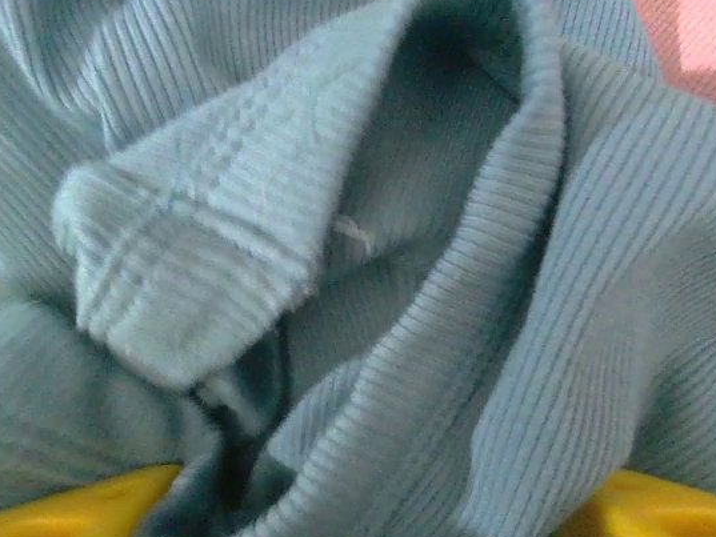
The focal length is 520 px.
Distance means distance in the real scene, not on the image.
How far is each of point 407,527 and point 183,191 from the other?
0.062 metres

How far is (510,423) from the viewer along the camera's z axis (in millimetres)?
72

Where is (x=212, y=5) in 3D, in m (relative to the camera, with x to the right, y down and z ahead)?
(-0.026, -0.048, 0.096)

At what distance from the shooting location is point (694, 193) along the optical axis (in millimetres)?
74

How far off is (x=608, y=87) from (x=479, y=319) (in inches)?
1.57

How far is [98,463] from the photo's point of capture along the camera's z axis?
86 mm

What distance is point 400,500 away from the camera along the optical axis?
0.248 feet

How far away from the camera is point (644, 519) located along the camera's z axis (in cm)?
6.6

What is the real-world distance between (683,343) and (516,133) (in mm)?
47

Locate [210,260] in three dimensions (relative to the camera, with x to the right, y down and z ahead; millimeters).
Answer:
(-23, -1, 82)

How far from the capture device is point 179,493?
0.083m

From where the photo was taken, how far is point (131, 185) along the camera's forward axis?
83mm

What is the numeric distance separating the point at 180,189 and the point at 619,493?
3.16 inches

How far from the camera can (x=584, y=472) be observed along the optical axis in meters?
0.070

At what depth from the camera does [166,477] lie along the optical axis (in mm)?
84

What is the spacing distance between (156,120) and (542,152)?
2.57 inches

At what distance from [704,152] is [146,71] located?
0.297 feet

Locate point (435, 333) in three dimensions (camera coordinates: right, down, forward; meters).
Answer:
(0.011, 0.009, 0.074)
